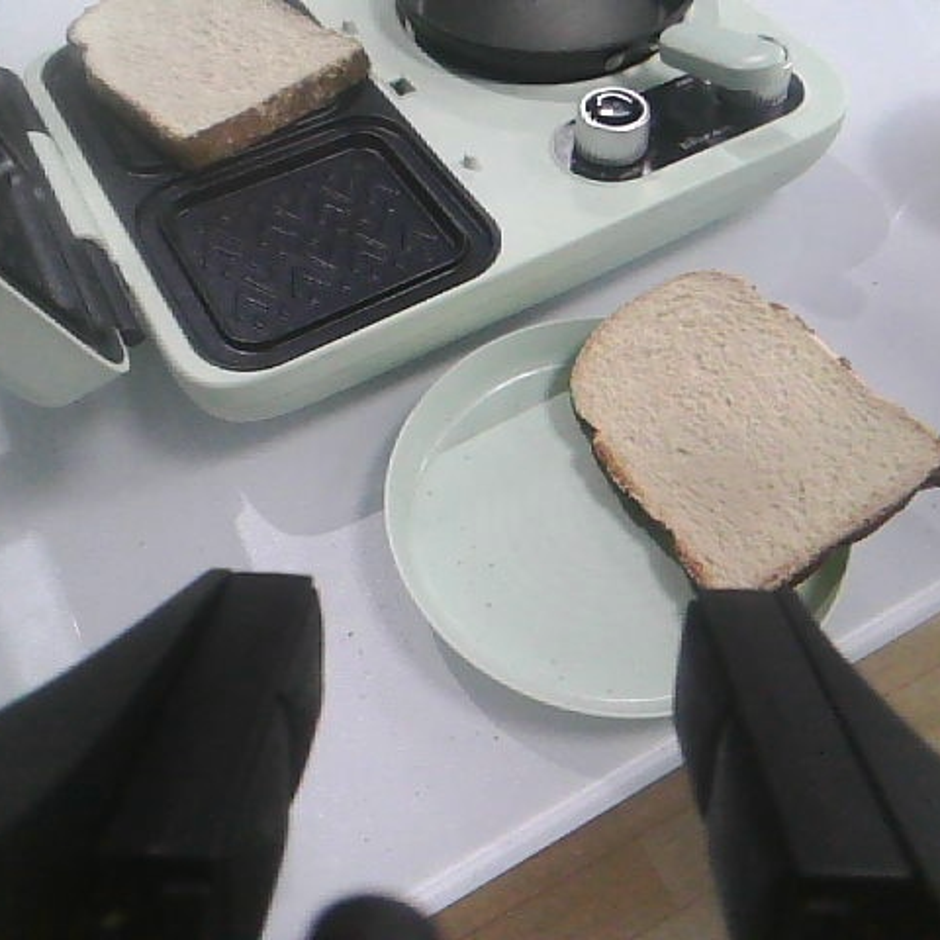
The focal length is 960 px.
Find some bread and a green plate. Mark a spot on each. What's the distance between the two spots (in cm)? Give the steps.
Bread: at (723, 416), depth ≈ 39.3 cm
Green plate: at (521, 557), depth ≈ 38.6 cm
Difference across the image ≈ 10.0 cm
Depth difference = 39.3 - 38.6 = 0.7 cm
Straight-line distance = sqrt(difference across the image^2 + depth difference^2) = sqrt(10.0^2 + 0.7^2) = 10.0 cm
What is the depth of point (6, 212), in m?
0.340
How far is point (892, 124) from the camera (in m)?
0.554
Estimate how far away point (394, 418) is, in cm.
43.2
